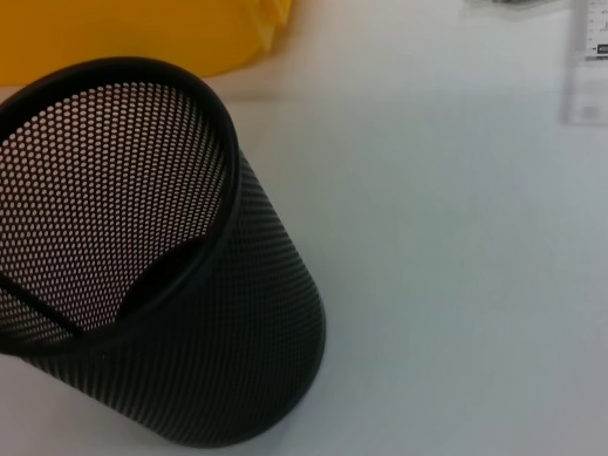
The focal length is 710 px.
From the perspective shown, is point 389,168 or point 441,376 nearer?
point 441,376

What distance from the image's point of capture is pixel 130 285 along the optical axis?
10.45 inches

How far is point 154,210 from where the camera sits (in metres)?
0.250

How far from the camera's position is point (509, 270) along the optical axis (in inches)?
9.80

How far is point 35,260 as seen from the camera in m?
0.218

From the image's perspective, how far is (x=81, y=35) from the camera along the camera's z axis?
0.304 m

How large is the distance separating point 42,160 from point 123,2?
0.315 ft

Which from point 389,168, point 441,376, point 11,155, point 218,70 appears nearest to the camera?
point 11,155

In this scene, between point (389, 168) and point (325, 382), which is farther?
point (389, 168)

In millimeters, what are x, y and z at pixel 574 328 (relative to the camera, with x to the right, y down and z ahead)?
(88, 33, 234)

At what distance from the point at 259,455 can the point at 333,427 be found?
0.088 ft

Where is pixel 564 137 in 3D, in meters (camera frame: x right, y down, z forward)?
(0.097, -0.034, 0.269)

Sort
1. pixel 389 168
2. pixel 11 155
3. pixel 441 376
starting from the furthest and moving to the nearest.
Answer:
1. pixel 389 168
2. pixel 441 376
3. pixel 11 155

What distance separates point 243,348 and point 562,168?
14.1cm

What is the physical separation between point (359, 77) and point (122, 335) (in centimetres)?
18.6

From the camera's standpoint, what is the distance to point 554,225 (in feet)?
0.829

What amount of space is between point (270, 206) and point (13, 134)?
7.4 cm

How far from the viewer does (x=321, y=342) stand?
0.818 feet

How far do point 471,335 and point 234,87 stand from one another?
0.155m

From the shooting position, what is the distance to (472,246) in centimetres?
25.7

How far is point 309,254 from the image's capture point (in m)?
0.271

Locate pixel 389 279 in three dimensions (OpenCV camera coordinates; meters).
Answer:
(0.031, 0.019, 0.259)

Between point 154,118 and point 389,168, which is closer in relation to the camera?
point 154,118
